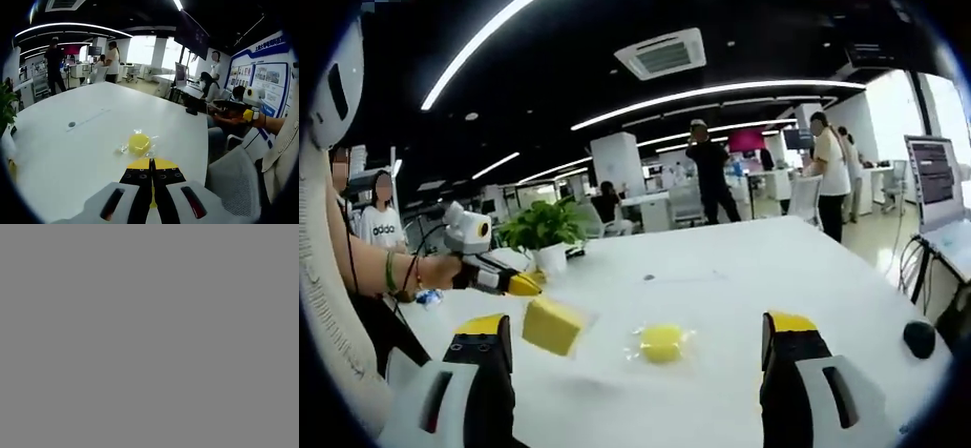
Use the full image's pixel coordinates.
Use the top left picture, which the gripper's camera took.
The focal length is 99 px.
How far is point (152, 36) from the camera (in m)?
4.199
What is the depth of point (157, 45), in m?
4.317
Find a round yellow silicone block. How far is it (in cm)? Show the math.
Position in the image: (139, 143)
Opposite edges: (129, 139), (149, 149)
Span in pixels = √((149 - 129)² + (149 - 139)²) = 22 px
True span ≈ 7.9 cm
Depth = focal length × true span / span in pixels = 99 × 7.9 / 22 = 35.6 cm
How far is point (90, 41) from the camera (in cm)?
465.7
